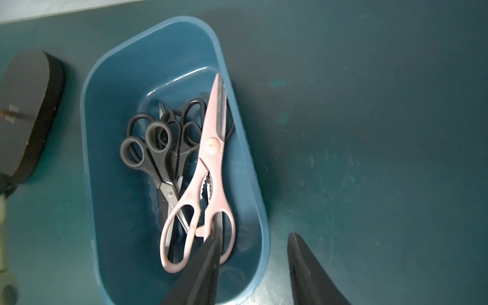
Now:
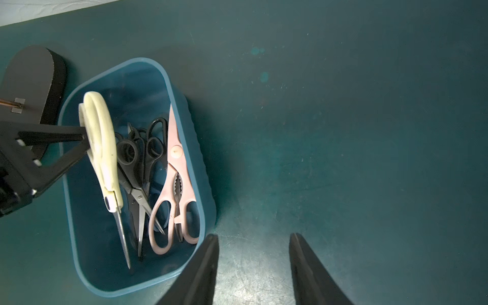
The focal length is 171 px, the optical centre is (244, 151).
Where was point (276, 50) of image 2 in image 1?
[304, 84]
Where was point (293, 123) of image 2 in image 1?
[316, 186]
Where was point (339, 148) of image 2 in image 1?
[378, 232]
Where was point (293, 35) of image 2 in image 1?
[327, 67]
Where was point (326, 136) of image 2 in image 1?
[361, 212]
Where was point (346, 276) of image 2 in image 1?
out of view
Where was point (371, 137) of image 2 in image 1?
[427, 226]
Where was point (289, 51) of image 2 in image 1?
[320, 87]
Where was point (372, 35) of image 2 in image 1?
[442, 77]
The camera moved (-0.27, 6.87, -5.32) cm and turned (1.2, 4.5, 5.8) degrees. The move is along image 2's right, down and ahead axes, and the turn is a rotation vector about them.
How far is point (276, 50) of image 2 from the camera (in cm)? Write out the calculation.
Match in image 1: (304, 84)
Lens distortion: small, but non-square pixels can throw off triangulation
Estimated depth ≈ 26.2 cm
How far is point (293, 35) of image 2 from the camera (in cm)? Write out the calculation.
Match in image 1: (327, 67)
Lens distortion: small, but non-square pixels can throw off triangulation
Estimated depth ≈ 26.1 cm
